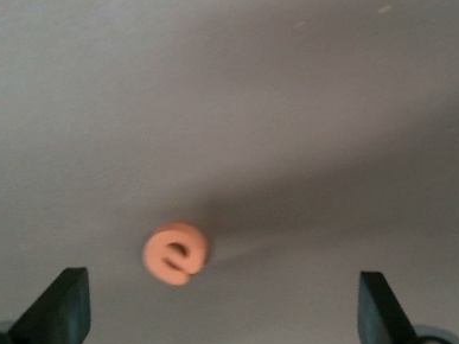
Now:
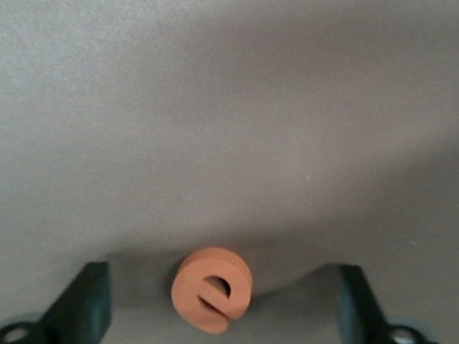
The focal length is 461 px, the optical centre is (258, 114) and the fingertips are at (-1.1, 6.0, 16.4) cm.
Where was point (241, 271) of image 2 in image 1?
[198, 238]
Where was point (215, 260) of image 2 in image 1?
[175, 231]
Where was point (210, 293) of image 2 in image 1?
[171, 256]
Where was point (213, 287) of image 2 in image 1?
[174, 251]
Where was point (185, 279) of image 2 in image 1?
[152, 246]
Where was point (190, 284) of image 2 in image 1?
[155, 249]
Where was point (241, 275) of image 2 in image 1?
[197, 242]
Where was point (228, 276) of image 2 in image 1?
[186, 243]
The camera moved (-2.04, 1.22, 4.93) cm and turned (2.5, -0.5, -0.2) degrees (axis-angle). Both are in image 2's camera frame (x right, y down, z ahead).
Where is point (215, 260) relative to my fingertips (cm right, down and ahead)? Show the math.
Match in image 1: (175, 231)
Lens distortion: small
Without the rotation = (175, 231) rotated by (-2.5, 0.5, 0.2) degrees = (178, 252)
Shift in x = 178 − 215 = -37 px
Pixels from centre = 178 − 258 = -80 px
Depth = (focal length × move right − pixels from centre × move ahead) / shift = (461 × (-2.04) − (-80) × 4.93) / (-37) = (-940.44 − (-394.4)) / (-37) = -546.04 / (-37) = 14.8 cm
Right of the camera = (x − centre x) × depth / focal length = (215 − 258) × 14.8 / 461 = -1.4 cm
Down from the camera = (y − centre y) × depth / focal length = (260 − 114) × 14.8 / 461 = 4.7 cm
From the fingertips = (right, down, depth) − fingertips = (-1.4, 4.7, 14.8) − (-1.1, 6.0, 16.4) = (-0.3, -1.3, -1.6) cm
Is that point where the fingertips would close? maybe
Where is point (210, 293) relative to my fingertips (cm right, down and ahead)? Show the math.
Match in image 1: (171, 256)
Lens distortion: small
Without the rotation = (171, 256) rotated by (-2.5, 0.5, 0.2) degrees = (173, 278)
Shift in x = 173 − 210 = -37 px
Pixels from centre = 173 − 258 = -85 px
Depth = (focal length × move right − pixels from centre × move ahead) / shift = (461 × (-2.04) − (-85) × 4.93) / (-37) = (-940.44 − (-419.05)) / (-37) = -521.39 / (-37) = 14.1 cm
Right of the camera = (x − centre x) × depth / focal length = (210 − 258) × 14.1 / 461 = -1.5 cm
Down from the camera = (y − centre y) × depth / focal length = (293 − 114) × 14.1 / 461 = 5.5 cm
From the fingertips = (right, down, depth) − fingertips = (-1.5, 5.5, 14.1) − (-1.1, 6.0, 16.4) = (-0.4, -0.5, -2.3) cm
Is that point where the fingertips would close? yes
